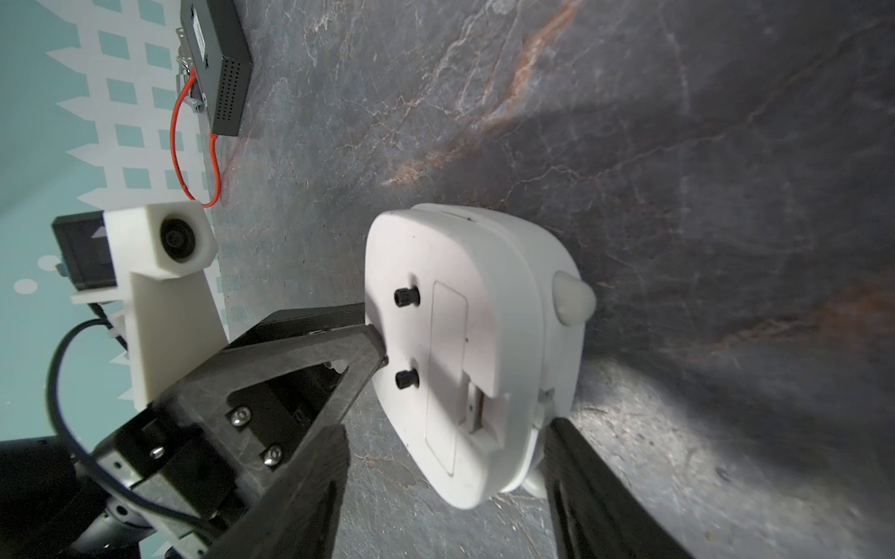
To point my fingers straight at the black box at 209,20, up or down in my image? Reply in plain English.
Going by the hand-eye camera, the hand must shift toward the black box at 209,20 up.
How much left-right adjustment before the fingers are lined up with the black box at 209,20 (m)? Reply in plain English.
Taken left-right from the claw, the black box at 209,20 is located 0.236 meters to the left.
